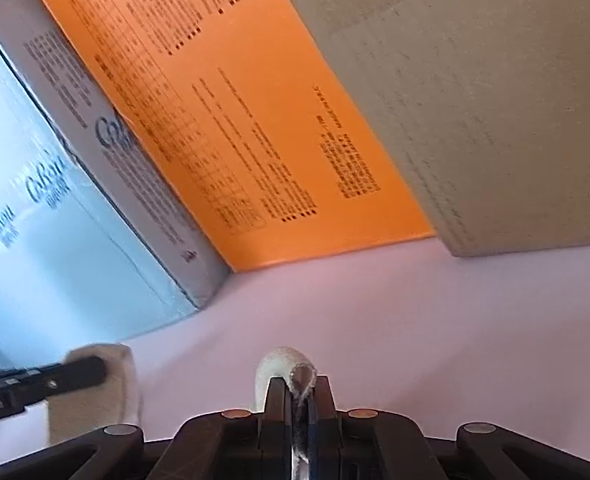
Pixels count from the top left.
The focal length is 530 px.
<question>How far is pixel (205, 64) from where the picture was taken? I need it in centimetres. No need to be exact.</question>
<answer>Approximately 29 centimetres.</answer>
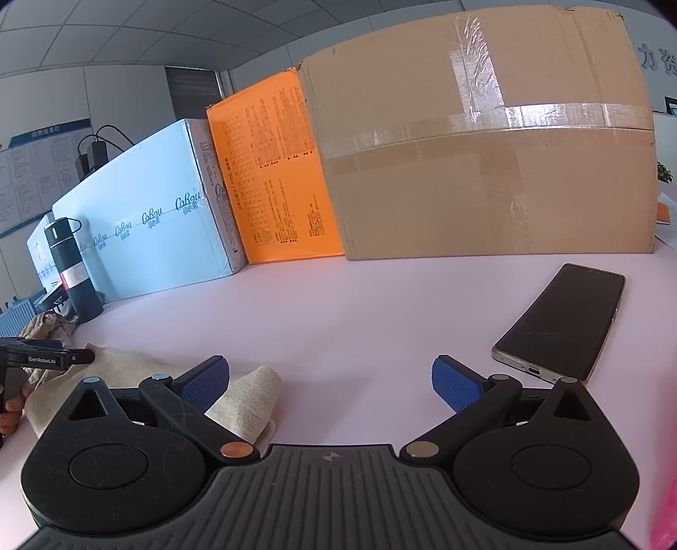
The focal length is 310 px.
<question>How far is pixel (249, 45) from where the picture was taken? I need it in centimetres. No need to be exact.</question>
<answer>Approximately 302 centimetres.</answer>
